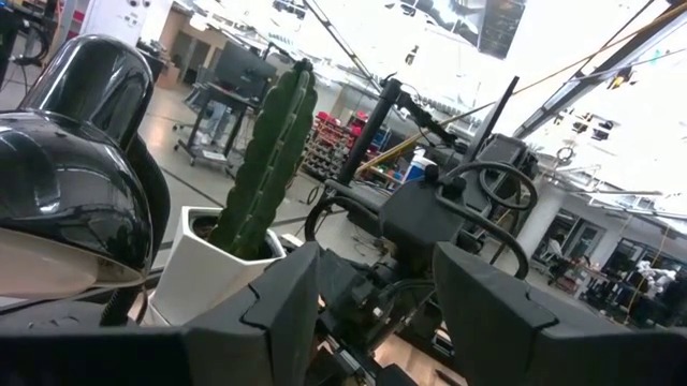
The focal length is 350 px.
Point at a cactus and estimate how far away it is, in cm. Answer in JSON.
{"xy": [265, 172], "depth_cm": 39.4}
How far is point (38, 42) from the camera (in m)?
2.250
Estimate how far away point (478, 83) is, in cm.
394.5
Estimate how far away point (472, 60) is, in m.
3.883
